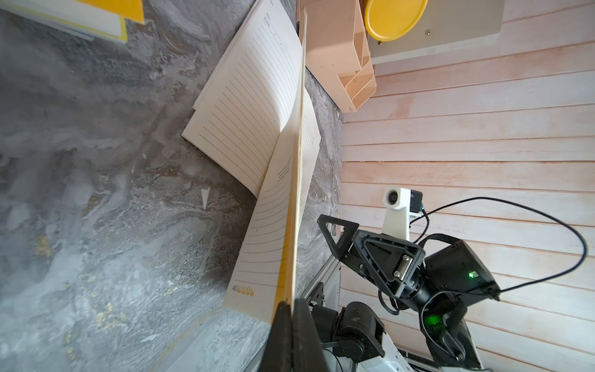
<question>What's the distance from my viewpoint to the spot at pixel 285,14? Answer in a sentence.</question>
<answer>Along the camera's viewing axis, the spot at pixel 285,14 is 269 millimetres out.</answer>
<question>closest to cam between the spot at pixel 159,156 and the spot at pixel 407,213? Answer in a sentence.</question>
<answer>Measured from the camera, the closer of the spot at pixel 159,156 and the spot at pixel 407,213 is the spot at pixel 159,156.</answer>
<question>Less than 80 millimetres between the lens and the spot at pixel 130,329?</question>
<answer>No</answer>
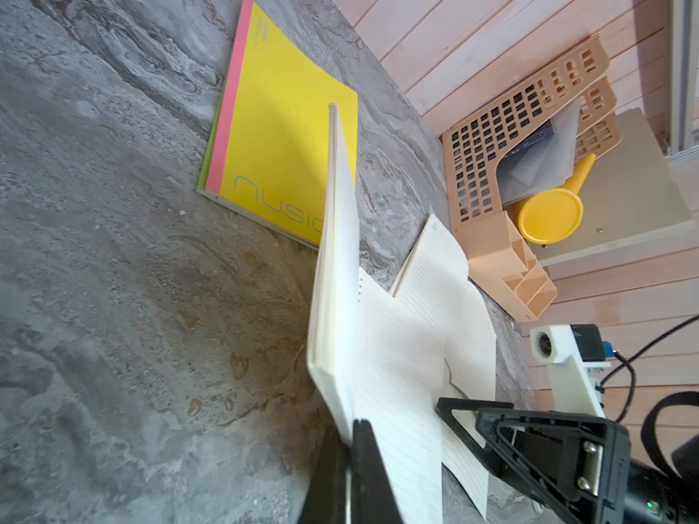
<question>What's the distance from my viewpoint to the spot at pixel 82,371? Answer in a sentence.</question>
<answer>Along the camera's viewing axis, the spot at pixel 82,371 is 138 millimetres out.</answer>
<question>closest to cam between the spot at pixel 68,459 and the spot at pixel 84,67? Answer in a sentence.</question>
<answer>Measured from the camera, the closer of the spot at pixel 68,459 and the spot at pixel 84,67 is the spot at pixel 68,459.</answer>
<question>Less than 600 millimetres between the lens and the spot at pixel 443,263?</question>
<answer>Yes</answer>
